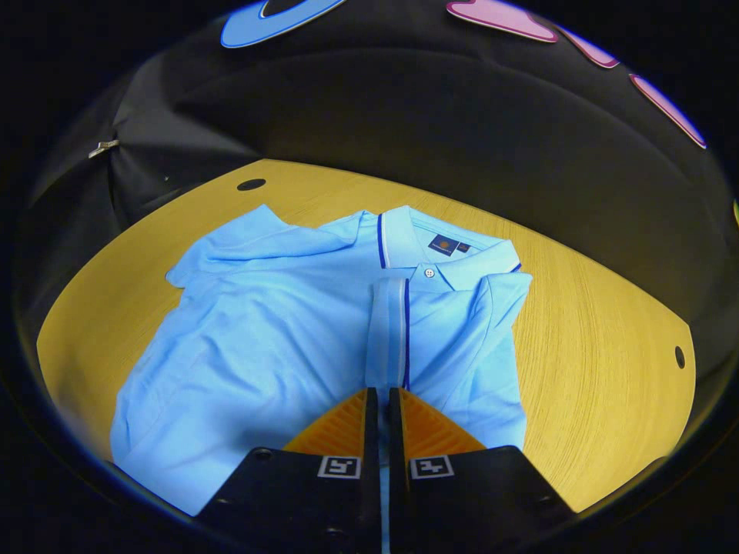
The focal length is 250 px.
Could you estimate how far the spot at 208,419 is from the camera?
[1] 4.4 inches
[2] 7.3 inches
1
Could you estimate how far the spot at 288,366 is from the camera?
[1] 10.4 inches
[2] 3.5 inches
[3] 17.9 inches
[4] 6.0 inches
4
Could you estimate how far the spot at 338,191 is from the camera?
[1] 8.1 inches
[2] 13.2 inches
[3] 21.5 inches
2
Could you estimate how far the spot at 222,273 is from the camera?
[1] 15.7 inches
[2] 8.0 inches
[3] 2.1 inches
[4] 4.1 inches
2
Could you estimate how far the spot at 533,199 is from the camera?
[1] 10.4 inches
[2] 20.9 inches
1
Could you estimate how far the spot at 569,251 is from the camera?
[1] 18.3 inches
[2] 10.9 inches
2
